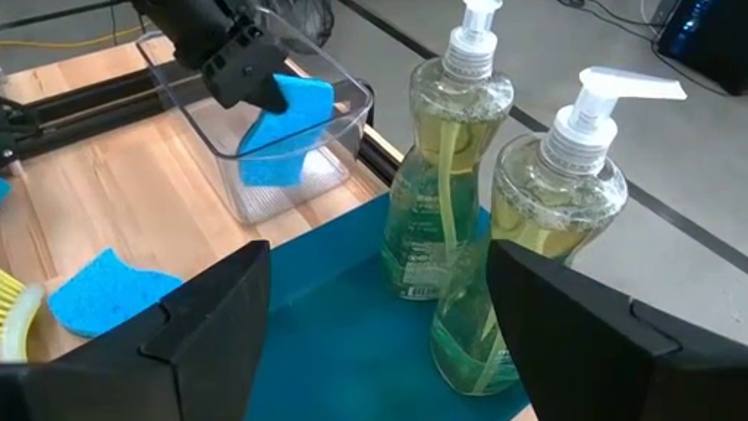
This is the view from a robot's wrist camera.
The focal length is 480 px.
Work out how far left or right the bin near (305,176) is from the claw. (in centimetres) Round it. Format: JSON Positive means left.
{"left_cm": 4}
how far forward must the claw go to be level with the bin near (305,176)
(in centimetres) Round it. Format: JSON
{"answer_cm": 32}
